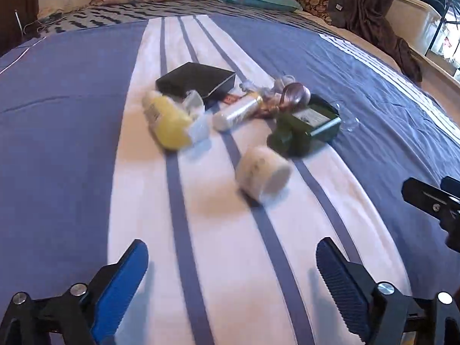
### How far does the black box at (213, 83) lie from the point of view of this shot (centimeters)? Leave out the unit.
24.3

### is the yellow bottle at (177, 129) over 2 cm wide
Yes

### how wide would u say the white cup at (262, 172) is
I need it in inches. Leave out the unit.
1.4

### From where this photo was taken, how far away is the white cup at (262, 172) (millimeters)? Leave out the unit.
147

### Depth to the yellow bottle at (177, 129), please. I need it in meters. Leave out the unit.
0.173

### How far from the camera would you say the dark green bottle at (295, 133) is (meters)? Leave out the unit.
0.196

